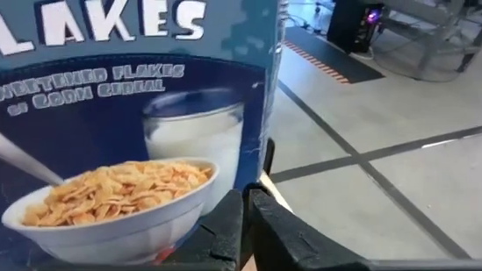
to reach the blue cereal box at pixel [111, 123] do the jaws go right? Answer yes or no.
no
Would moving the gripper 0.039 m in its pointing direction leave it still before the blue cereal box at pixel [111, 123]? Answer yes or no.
yes
